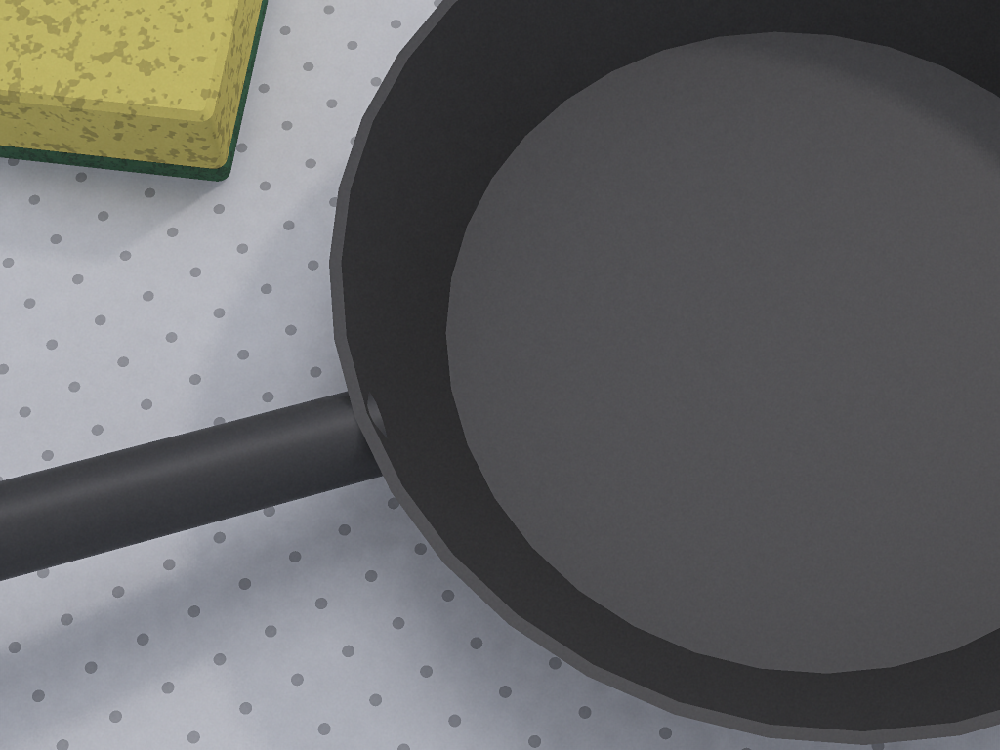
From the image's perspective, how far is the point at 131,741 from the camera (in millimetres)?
459

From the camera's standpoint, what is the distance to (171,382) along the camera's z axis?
0.498 meters

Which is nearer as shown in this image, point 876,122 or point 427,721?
point 427,721

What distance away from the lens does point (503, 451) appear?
485mm

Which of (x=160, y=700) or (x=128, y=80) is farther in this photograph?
(x=128, y=80)

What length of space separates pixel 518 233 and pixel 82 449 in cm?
12.8

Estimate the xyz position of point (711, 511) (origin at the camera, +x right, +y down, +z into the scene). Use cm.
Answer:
(5.3, 3.4, 47.8)

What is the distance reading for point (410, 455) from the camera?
452 millimetres

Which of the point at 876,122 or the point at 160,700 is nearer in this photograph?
the point at 160,700

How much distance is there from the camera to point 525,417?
1.603 ft

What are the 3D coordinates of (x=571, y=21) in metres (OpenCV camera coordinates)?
(0.020, -0.096, 0.517)

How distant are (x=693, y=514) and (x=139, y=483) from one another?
140mm

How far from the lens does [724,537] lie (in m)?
0.475

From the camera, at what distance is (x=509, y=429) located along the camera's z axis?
0.487 metres

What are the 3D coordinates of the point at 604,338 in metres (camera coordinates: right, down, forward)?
(0.028, -0.010, 0.498)

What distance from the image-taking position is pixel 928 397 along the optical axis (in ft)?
1.606

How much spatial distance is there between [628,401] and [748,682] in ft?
0.272

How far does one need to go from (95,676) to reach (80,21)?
17.3cm

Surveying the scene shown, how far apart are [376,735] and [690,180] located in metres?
0.173

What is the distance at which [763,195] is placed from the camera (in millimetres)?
514

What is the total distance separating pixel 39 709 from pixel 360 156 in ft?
0.517
